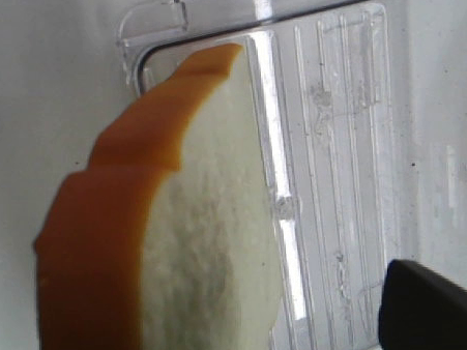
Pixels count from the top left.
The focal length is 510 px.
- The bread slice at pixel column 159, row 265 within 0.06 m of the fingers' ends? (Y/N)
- Y
